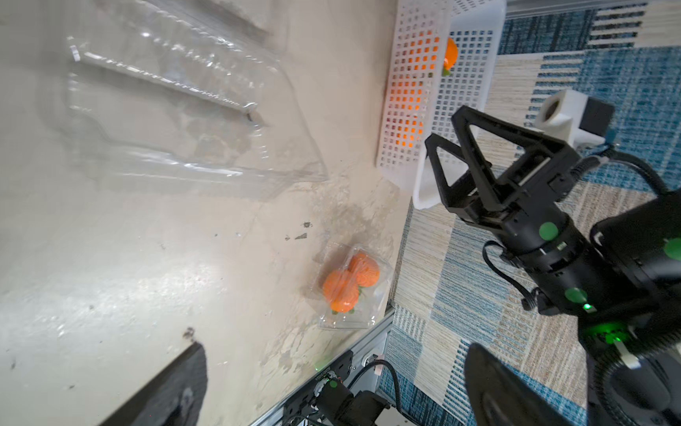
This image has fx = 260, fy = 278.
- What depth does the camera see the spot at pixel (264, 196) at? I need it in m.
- 0.324 m.
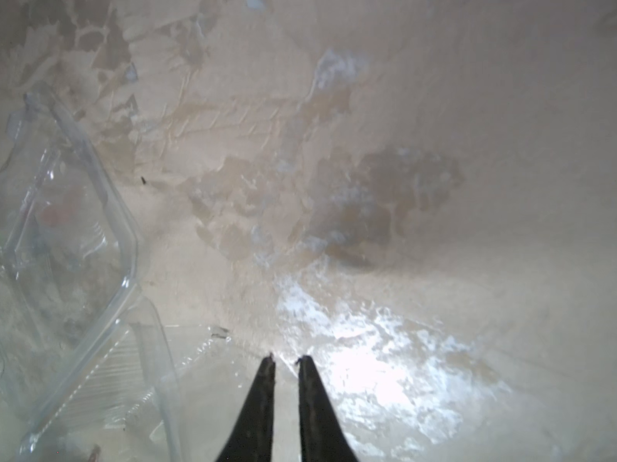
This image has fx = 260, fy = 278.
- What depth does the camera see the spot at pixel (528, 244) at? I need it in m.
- 0.107 m.
